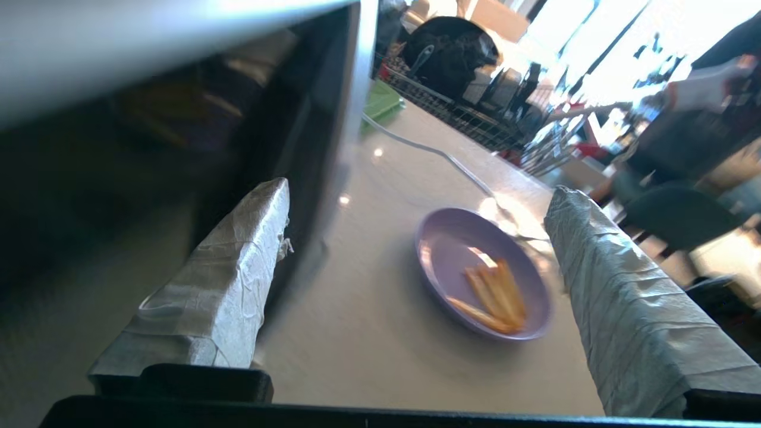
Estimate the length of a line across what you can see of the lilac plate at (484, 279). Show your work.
Real span ~ 19.1 cm
Edges: (424, 219), (540, 335)
Span in pixels = sqrt((540 - 424)**2 + (335 - 219)**2) = 164 px
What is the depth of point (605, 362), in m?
0.088
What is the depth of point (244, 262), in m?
0.091
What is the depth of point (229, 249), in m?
0.092
